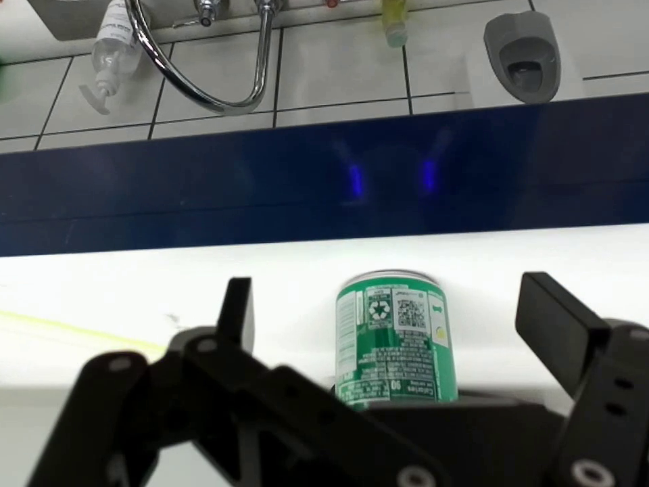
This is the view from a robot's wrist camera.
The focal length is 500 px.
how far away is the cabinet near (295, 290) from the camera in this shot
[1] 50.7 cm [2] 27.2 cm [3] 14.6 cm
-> [2]
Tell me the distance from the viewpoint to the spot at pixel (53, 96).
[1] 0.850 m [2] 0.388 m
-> [1]
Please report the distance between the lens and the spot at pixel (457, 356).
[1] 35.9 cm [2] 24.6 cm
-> [1]
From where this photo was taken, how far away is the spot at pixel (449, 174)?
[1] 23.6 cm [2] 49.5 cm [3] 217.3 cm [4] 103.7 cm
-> [1]
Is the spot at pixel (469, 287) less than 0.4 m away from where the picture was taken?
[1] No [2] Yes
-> [2]
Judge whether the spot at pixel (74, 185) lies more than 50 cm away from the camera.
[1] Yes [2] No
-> [2]
